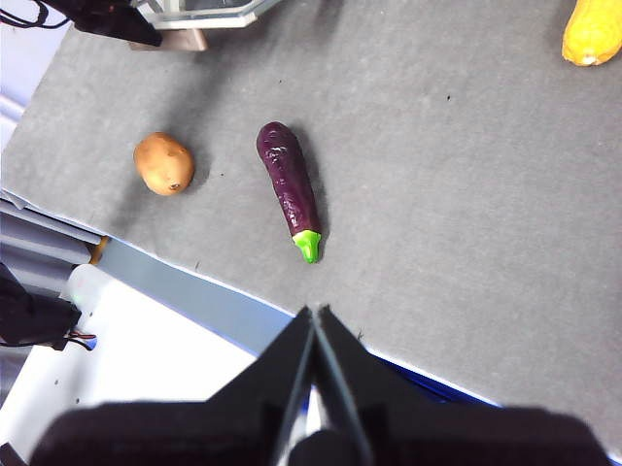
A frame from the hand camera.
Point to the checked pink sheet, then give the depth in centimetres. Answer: not found
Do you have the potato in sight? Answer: yes
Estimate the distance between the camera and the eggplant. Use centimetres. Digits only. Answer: 44.7
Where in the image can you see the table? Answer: column 466, row 194
